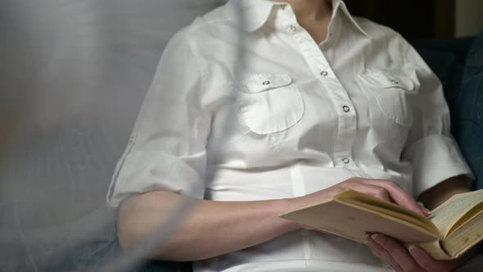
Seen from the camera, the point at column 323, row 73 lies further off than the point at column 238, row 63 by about 0.76 m.
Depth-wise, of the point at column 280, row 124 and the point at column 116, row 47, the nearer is the point at column 116, row 47.
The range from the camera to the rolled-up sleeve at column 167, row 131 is 1.42 m.
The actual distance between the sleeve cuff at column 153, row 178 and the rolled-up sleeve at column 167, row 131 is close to 0.07 m.
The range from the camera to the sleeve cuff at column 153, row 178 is 1.43 m.
